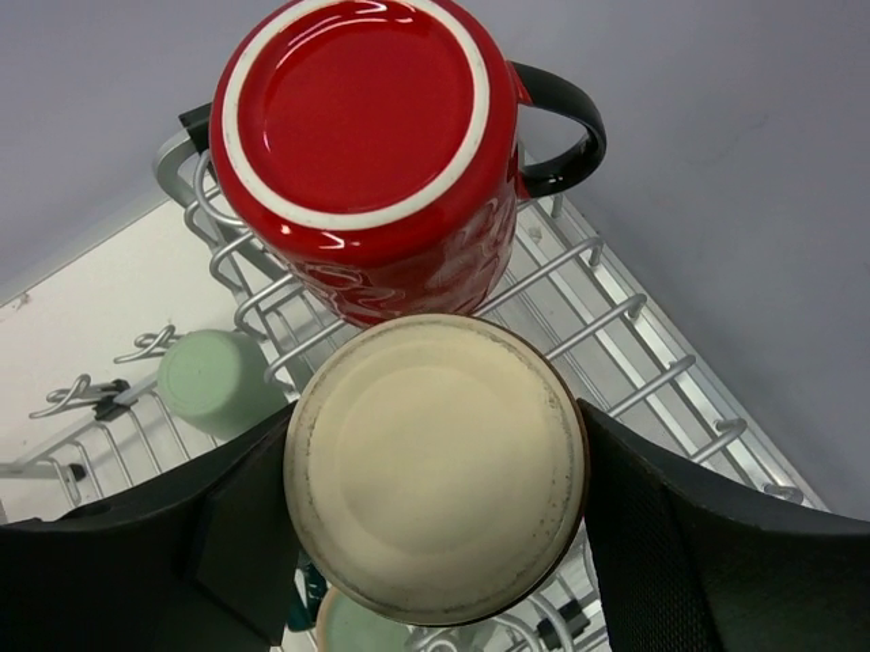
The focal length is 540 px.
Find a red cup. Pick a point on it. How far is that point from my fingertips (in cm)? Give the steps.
Where the fingertips would meet: at (440, 398), depth ≈ 14.9 cm
Red cup: at (363, 125), depth ≈ 13.5 cm
Forward = object depth - fingertip depth = 13.5 - 14.9 = -1.4 cm
Right of the fingertips ≈ -1.9 cm
Down from the fingertips ≈ -7.1 cm
Total distance = √(forward² + right² + down²) = √((-1.4)² + (-1.9)² + (-7.1)²) = 7.5 cm
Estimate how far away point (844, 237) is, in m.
0.27
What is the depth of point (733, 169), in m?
0.31
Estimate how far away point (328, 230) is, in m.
0.13
